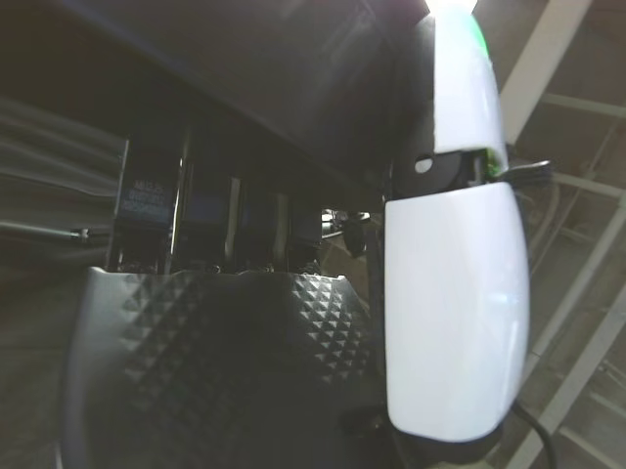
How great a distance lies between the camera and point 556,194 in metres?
1.854

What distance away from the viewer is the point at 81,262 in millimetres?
540

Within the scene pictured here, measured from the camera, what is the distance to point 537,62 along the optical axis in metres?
1.720

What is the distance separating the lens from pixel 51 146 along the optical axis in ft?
1.885

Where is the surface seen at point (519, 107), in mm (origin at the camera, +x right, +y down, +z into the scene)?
(1085, -827, 1762)

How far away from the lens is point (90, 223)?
565 mm

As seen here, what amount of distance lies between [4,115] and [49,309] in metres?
0.344

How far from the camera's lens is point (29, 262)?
0.478 metres

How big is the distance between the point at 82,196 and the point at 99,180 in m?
0.060

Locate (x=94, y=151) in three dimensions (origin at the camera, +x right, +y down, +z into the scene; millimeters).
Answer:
(-462, -214, 645)

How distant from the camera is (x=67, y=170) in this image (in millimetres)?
579

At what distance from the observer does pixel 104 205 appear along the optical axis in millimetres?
610

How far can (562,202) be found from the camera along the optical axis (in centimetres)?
184.6

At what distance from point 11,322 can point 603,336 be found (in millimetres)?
2022

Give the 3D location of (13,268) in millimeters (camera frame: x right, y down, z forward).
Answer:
(-451, 15, 458)
